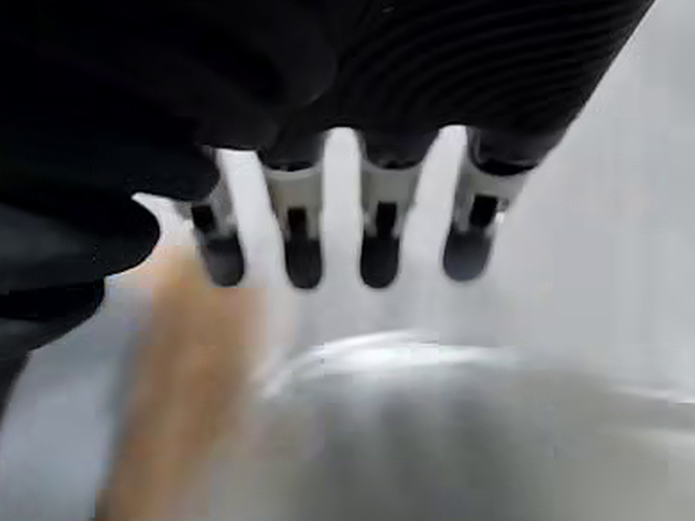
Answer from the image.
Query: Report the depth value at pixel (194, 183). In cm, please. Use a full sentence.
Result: The depth of pixel (194, 183) is 6.9cm.
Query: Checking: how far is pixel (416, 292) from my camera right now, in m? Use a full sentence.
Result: In this image, the depth of pixel (416, 292) is roughly 0.579m.
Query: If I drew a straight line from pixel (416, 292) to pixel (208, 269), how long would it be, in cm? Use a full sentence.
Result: A string stretched from pixel (416, 292) to pixel (208, 269) would measure 44.9cm.
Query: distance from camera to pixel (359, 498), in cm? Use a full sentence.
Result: Pixel (359, 498) has a depth from the camera of 17.6cm.
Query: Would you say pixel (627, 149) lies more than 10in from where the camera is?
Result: yes
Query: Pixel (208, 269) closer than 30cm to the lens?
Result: yes
